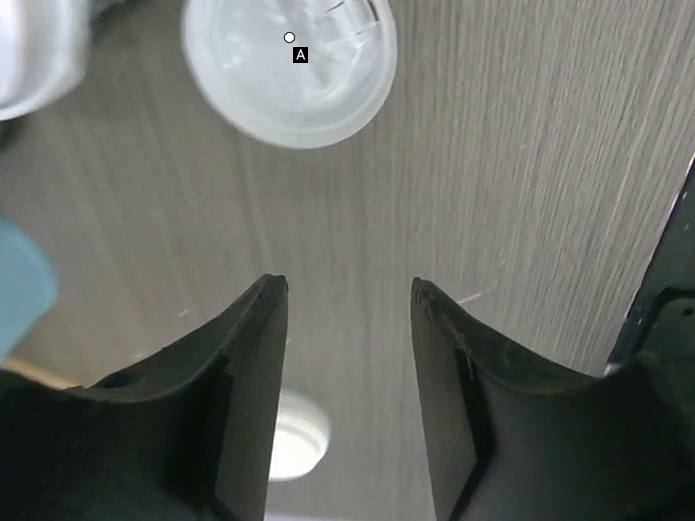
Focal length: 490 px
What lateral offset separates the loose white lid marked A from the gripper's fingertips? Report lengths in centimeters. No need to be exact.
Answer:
left 3
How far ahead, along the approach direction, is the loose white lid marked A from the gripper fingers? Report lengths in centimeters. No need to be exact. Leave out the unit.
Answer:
12
